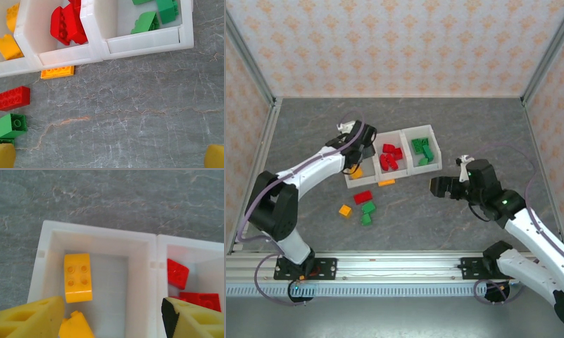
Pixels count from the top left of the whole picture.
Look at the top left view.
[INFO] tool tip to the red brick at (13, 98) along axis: 22.3cm
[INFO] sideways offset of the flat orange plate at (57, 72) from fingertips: left by 8.9cm
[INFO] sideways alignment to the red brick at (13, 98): left by 17.6cm
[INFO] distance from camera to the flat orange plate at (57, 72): 31.5cm
